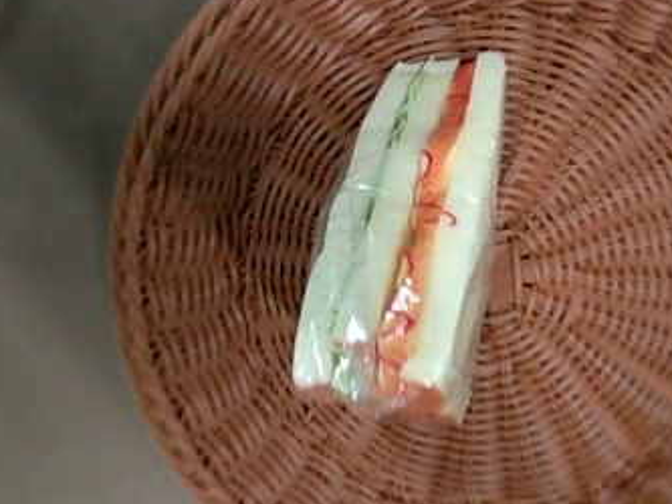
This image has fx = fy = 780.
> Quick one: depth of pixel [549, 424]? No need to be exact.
Along the camera's viewing axis, pixel [549, 424] is 323 millimetres out.
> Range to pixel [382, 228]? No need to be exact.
Pixel [382, 228] has a depth from the camera of 254 millimetres.
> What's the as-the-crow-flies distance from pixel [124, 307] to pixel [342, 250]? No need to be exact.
The Euclidean distance from pixel [124, 307] to pixel [342, 250] measures 117 millimetres.
